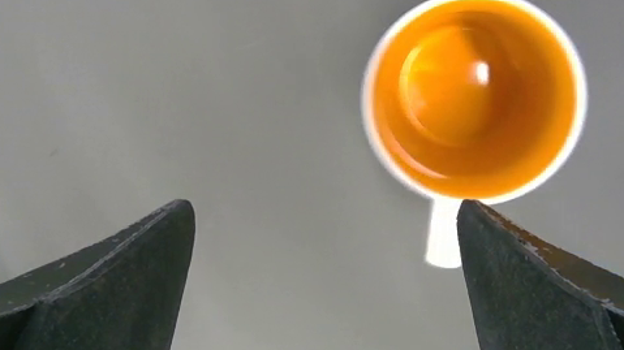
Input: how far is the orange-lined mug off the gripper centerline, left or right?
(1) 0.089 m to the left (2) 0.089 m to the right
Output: 2
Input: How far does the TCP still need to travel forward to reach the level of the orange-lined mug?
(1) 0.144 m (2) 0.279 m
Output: 1
